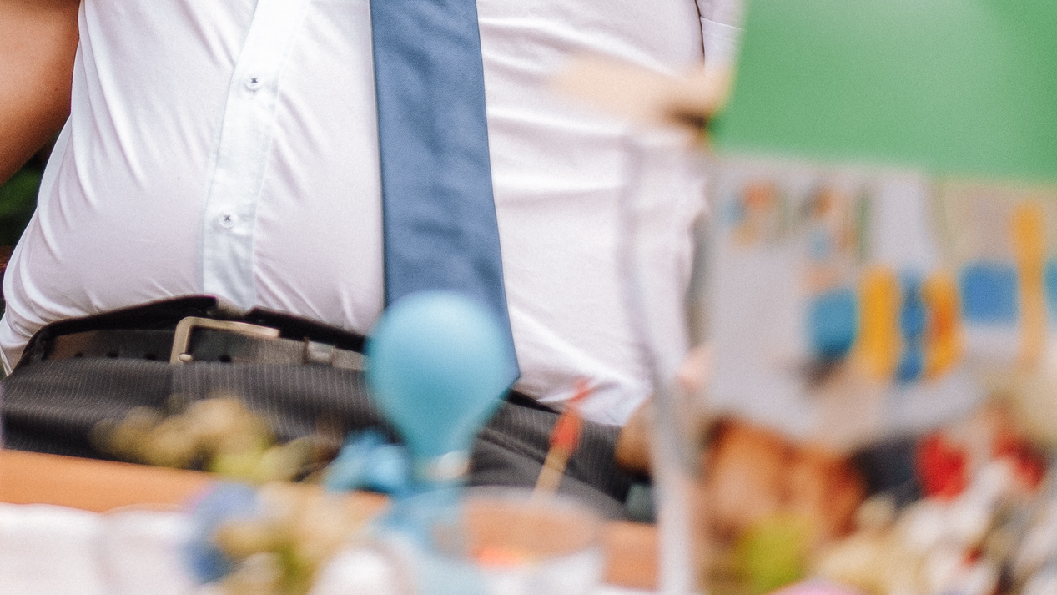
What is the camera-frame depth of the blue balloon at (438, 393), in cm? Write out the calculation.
Edge pixels: (393, 303), (469, 452)
Physical size across the view ≈ 7.1 cm
Apparent size = √((469 − 393)² + (452 − 303)²) = 167 px
Focal length ≈ 4970 px
Depth = focal length × physical size / apparent size = 4970 × 7.1 / 167 = 211.3 cm
